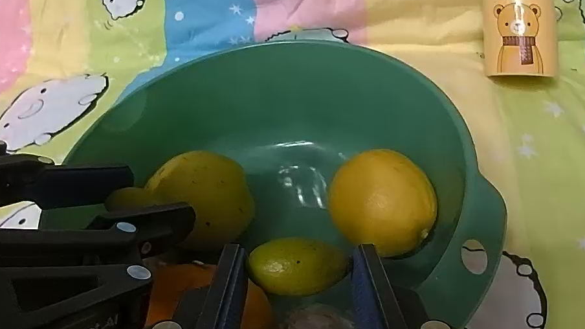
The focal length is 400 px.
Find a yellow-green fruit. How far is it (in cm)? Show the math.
Position in the image: (288, 264)
Opposite edges: (248, 266), (346, 266)
Size in pixels = 346 − 248 = 98 px
True size ≈ 2.9 cm
Depth = focal length × true size / size in pixels = 400 × 2.9 / 98 = 11.8 cm
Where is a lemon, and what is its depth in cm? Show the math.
Position in the image: (382, 200)
Opposite edges: (333, 178), (434, 224)
Size in pixels = √((434 − 333)² + (224 − 178)²) = 111 px
True size ≈ 5.6 cm
Depth = focal length × true size / size in pixels = 400 × 5.6 / 111 = 20.2 cm
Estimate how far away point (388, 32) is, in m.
0.389
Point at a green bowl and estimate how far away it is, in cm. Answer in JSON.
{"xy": [288, 109], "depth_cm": 26.0}
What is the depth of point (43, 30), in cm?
47.8
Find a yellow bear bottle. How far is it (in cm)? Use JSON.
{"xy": [519, 1], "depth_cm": 27.3}
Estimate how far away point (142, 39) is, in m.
0.456
